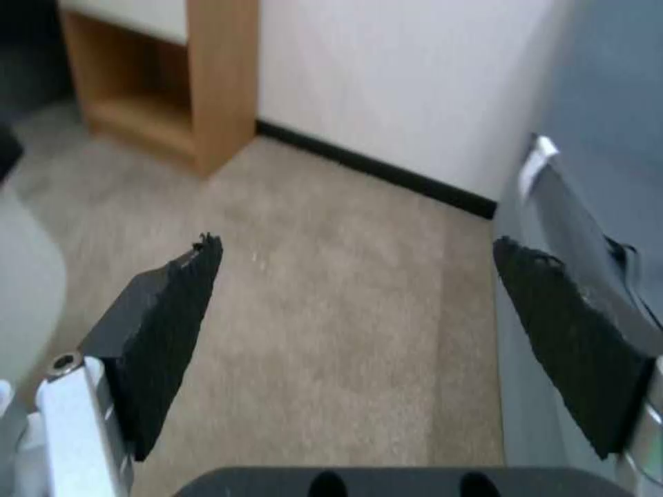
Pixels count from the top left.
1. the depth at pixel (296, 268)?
0.770 m
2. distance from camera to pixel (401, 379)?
0.618 m
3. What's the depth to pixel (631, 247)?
0.363 m
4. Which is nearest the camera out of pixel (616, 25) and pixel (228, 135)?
Pixel (616, 25)
